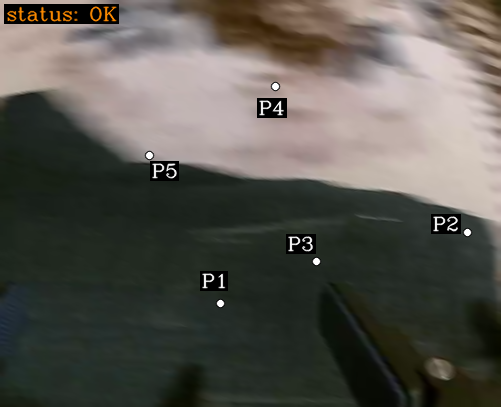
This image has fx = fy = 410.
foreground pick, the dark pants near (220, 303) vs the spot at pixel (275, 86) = dark pants near (220, 303)
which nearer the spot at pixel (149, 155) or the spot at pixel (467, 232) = spot at pixel (149, 155)
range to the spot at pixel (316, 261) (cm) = 26.9
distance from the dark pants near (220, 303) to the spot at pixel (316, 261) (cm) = 7.1
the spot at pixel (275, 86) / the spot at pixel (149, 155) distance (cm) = 10.8
